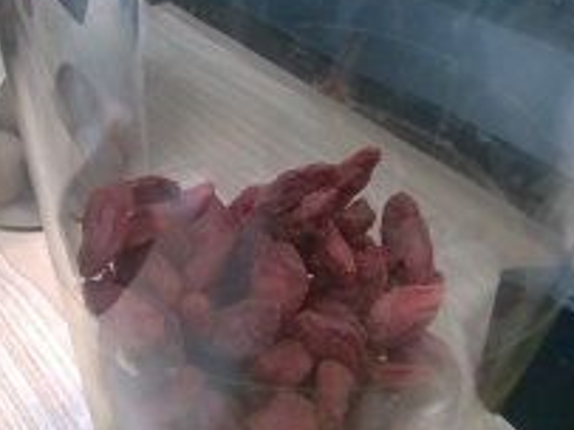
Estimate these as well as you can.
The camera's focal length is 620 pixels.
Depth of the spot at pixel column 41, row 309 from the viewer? 0.152 meters
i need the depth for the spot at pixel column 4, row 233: 0.172 meters
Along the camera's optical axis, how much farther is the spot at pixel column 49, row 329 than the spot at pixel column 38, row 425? 0.020 meters
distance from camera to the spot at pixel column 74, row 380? 0.136 meters
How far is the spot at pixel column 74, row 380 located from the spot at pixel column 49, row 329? 0.018 meters
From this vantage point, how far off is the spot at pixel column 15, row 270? 0.161 meters
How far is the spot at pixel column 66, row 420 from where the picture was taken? 0.128 meters
